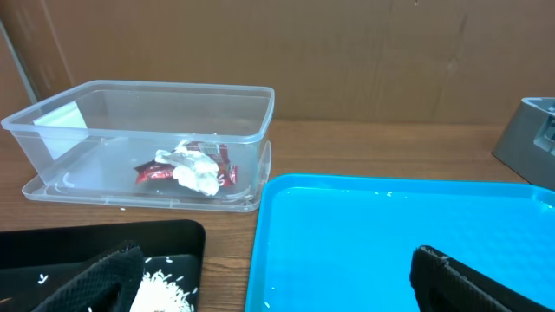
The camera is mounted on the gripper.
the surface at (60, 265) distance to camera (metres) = 0.28
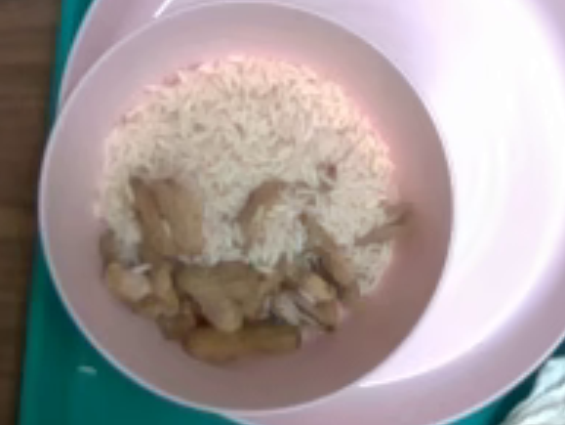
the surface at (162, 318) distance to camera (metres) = 0.31
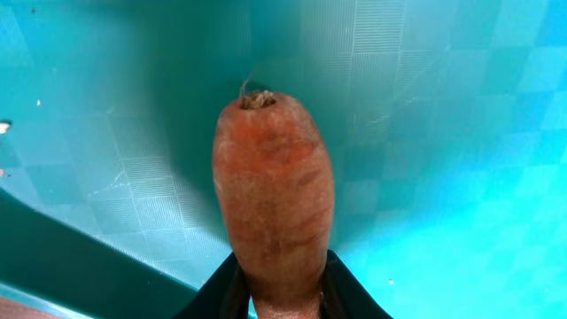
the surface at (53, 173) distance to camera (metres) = 0.08
